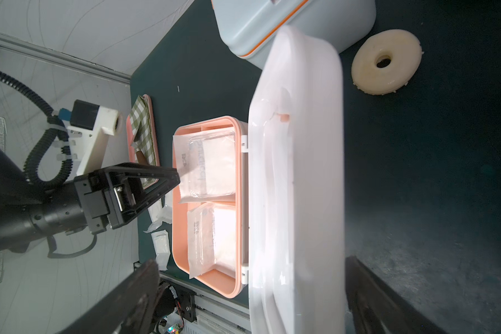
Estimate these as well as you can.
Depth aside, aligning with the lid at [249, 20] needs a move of 1 mm right and 126 mm up.
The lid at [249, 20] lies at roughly 194 mm from the camera.
